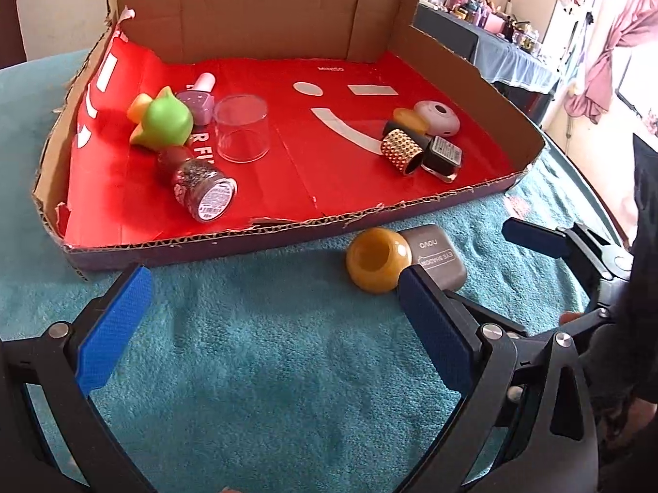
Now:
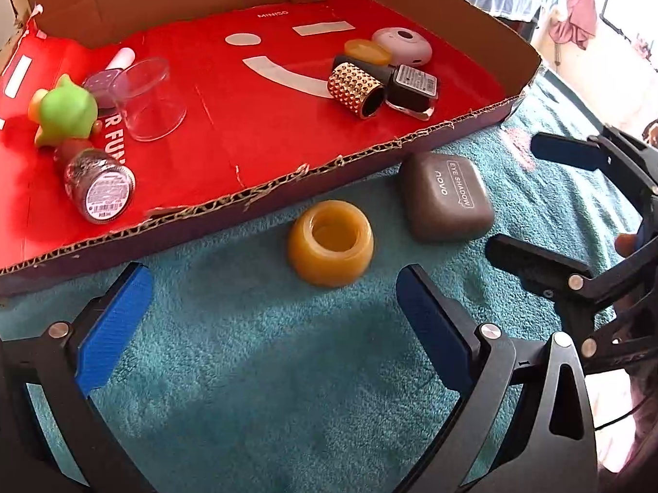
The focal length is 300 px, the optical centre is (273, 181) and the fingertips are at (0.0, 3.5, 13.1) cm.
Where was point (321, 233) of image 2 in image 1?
[374, 254]
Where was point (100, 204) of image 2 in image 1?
[208, 207]
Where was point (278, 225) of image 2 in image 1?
[342, 245]
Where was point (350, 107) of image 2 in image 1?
[396, 164]
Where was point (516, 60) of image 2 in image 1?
[524, 142]
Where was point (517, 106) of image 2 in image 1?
[520, 179]
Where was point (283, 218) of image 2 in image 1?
[346, 241]
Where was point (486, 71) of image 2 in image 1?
[500, 148]
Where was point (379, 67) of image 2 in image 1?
[419, 134]
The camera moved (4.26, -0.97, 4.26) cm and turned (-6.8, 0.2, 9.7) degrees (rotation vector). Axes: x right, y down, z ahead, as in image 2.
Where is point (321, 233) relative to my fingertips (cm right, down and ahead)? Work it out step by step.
In image 1: (374, 254)
Lens distortion: too large to triangulate
Depth ≈ 12.0 cm
Right of the camera = (x − centre x) × depth ÷ focal length = (321 − 273) × 12.0 ÷ 300 = 1.9 cm
Down from the camera = (y − centre y) × depth ÷ focal length = (233 − 181) × 12.0 ÷ 300 = 2.1 cm
Offset = (right, down, depth) − fingertips = (1.9, 2.1, 12.0) − (0.0, 3.5, 13.1) = (1.9, -1.4, -1.1) cm
Is that point where the fingertips would close? maybe
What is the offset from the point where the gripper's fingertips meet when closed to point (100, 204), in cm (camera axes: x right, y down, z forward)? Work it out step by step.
In image 1: (208, 207)
Lens distortion: too large to triangulate
Depth ≈ 11.8 cm
Right of the camera ≈ -7.7 cm
Down from the camera ≈ 1.0 cm
Offset = (right, down, depth) − fingertips = (-7.7, 1.0, 11.8) − (0.0, 3.5, 13.1) = (-7.7, -2.5, -1.3) cm
Is that point where the fingertips would close? no
